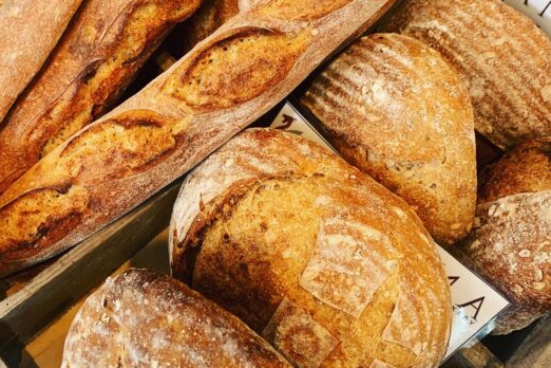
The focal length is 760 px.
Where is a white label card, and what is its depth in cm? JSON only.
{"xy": [460, 278], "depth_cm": 54.3}
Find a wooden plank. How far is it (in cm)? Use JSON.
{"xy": [76, 272], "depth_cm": 57.8}
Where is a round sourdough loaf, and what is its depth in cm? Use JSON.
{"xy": [316, 269], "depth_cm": 48.8}
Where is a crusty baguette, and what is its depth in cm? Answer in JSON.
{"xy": [195, 104], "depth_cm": 52.1}
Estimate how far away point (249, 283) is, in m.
0.501
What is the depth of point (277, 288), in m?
0.492
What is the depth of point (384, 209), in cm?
50.8
